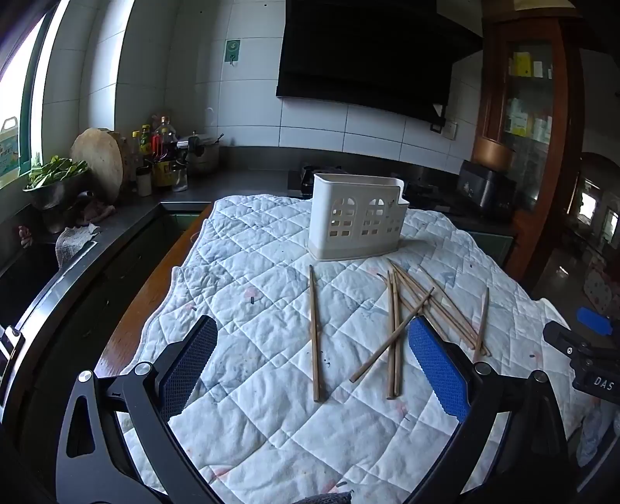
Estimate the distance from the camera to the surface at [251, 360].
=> 241 millimeters.
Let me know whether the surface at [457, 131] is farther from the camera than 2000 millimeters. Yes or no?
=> No.
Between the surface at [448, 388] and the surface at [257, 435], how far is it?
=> About 186 millimeters apart.
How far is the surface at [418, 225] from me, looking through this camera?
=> Estimated at 644 millimeters.
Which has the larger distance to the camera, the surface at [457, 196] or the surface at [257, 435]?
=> the surface at [457, 196]
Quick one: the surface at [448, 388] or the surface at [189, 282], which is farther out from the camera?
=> The surface at [189, 282] is deeper.
